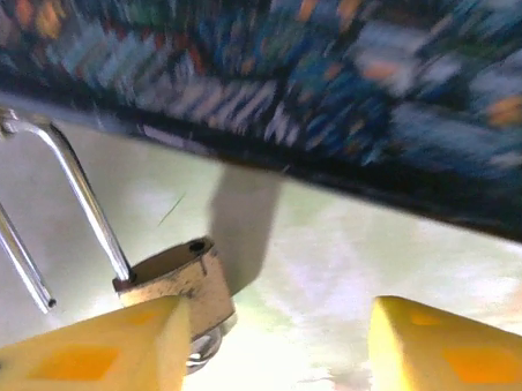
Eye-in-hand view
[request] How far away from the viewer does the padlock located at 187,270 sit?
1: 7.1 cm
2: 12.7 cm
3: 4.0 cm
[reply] 2
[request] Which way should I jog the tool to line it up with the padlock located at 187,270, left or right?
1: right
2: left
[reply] 2
